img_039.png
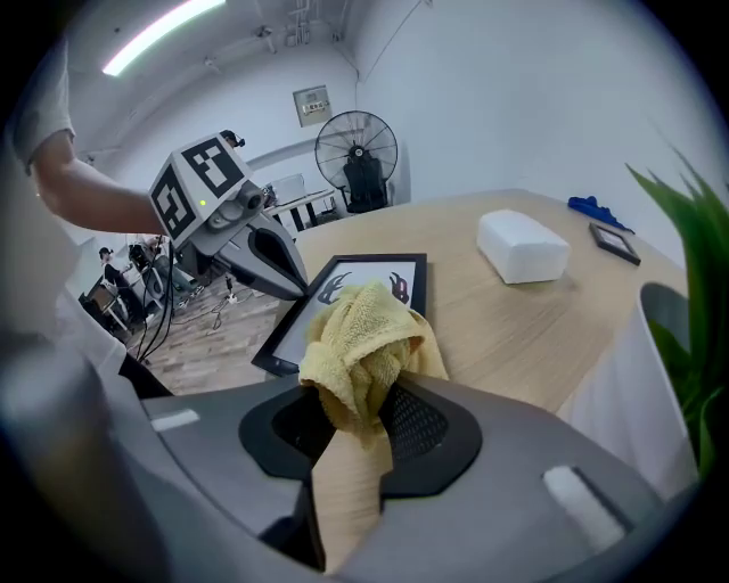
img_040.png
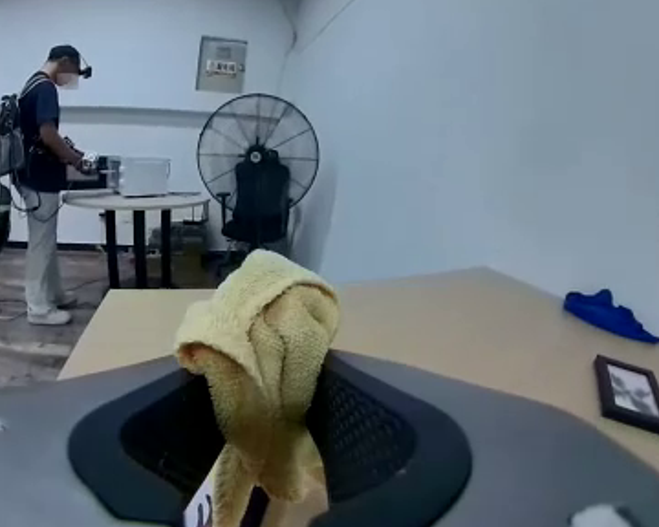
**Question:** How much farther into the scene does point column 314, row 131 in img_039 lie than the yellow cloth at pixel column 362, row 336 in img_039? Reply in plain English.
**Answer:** It's 70.3 inches deeper.

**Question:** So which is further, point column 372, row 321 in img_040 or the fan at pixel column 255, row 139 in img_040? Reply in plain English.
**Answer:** The fan at pixel column 255, row 139 in img_040 is the more distant one.

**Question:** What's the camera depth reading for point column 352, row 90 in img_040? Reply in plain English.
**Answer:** 56.8 inches, roughly.

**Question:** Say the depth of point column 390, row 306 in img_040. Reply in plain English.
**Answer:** 21.4 inches.

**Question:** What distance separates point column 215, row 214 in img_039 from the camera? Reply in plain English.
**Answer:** Roughly 5.0 inches.

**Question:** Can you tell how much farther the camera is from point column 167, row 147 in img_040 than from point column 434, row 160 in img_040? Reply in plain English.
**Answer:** Just about 44.6 inches.

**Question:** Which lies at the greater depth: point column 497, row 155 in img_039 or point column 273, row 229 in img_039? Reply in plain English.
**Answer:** Point column 497, row 155 in img_039, it's more distant.

